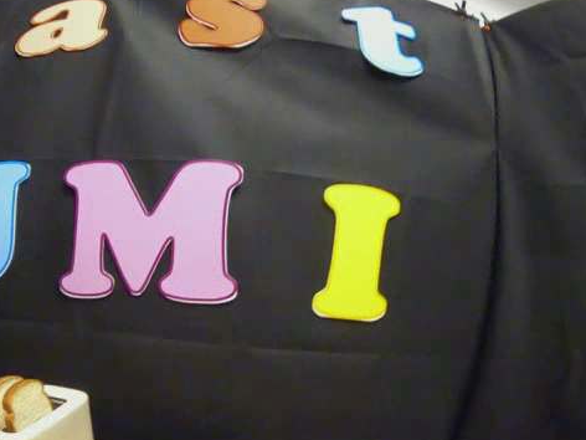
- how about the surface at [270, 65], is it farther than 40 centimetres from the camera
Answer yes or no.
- Yes
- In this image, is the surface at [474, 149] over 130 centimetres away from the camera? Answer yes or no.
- No
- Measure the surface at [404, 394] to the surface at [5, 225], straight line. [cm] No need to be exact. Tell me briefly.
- Straight line: 97 centimetres.
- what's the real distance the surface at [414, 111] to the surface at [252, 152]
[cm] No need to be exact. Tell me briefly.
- Estimated: 41 centimetres.
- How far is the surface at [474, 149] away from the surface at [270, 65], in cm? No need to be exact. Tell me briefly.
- About 53 centimetres apart.
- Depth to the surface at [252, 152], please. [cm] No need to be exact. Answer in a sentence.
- It's 80 centimetres away.
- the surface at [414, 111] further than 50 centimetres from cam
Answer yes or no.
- Yes
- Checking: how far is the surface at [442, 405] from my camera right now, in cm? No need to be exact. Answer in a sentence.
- Its depth is about 79 centimetres.
